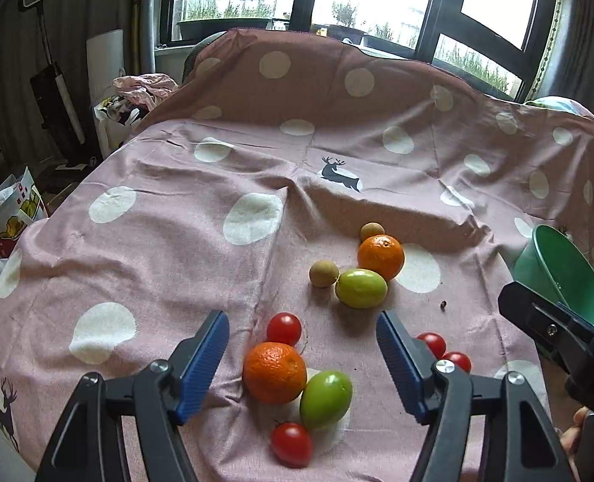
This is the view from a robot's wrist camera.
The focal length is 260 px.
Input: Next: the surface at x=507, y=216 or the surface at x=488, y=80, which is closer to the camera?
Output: The surface at x=507, y=216
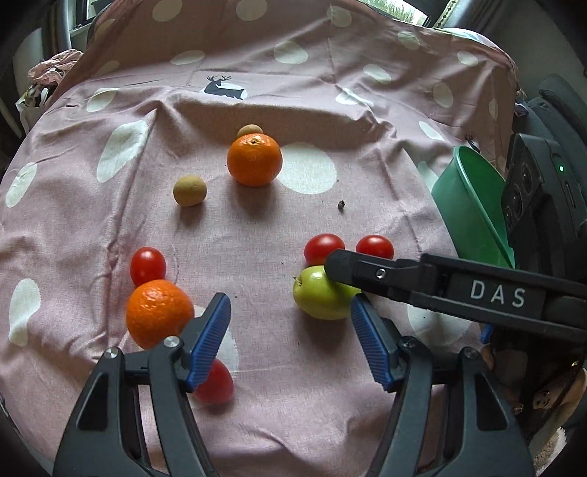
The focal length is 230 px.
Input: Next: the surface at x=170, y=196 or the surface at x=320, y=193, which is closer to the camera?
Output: The surface at x=170, y=196
